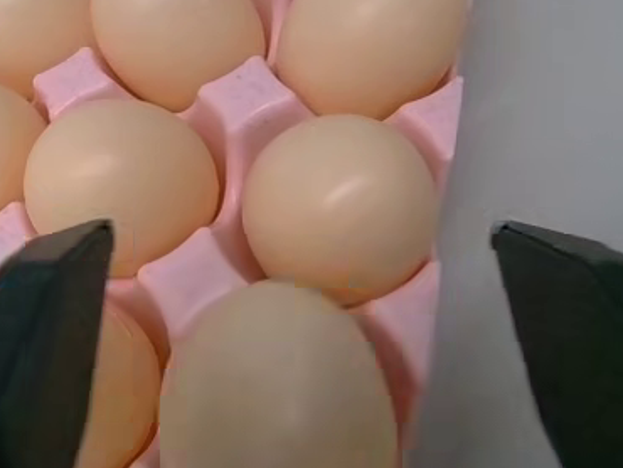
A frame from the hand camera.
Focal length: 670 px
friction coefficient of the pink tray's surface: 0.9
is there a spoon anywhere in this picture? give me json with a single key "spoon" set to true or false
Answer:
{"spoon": false}
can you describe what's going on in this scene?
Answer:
a pink tray holding several light brown eggs sits on a plain grey surface. two dark gripper fingers reach in from the left and right edges, with an egg near the bottom between them.
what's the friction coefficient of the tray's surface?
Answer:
the tray's surface has a friction coefficient of 0.9.
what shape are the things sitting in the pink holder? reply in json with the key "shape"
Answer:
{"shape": "oval"}
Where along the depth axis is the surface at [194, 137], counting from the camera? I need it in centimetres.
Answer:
14 centimeters
